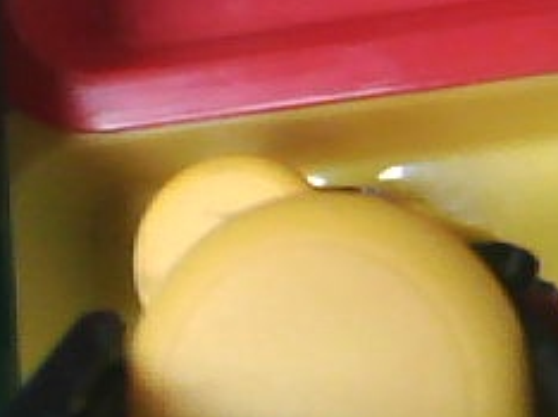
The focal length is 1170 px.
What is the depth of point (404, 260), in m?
0.105
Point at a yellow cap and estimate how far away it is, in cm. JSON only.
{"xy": [332, 389], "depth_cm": 10.0}
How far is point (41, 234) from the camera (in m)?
0.268
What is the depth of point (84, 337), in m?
0.106
